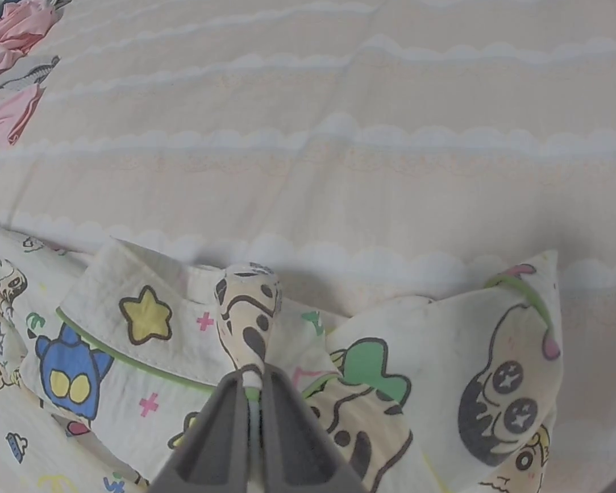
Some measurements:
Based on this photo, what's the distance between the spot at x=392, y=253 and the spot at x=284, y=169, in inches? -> Somewhere around 3.0 in.
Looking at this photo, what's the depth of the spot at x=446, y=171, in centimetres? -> It's about 15.6 cm away.
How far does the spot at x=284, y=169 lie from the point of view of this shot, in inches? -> It's about 6.7 in away.
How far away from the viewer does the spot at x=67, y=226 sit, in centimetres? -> It's 17.3 cm away.
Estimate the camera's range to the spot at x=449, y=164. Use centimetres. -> Looks like 15.7 cm.
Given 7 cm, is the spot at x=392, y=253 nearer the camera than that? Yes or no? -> no
